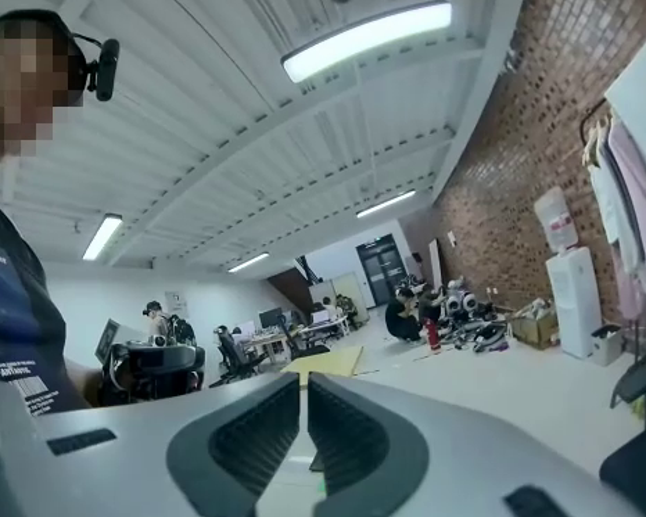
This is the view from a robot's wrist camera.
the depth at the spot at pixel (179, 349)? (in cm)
Approx. 21 centimeters

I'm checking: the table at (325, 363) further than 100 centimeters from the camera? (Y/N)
Y

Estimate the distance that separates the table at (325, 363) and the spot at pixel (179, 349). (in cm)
Approx. 134 centimeters

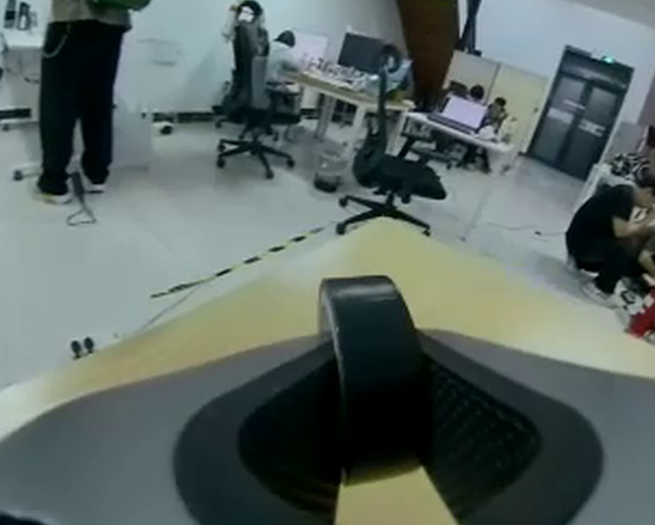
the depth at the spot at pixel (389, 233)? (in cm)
Approx. 58 centimeters

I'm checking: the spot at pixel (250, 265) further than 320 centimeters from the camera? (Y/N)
N

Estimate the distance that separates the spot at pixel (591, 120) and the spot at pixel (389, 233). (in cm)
Approx. 661 centimeters

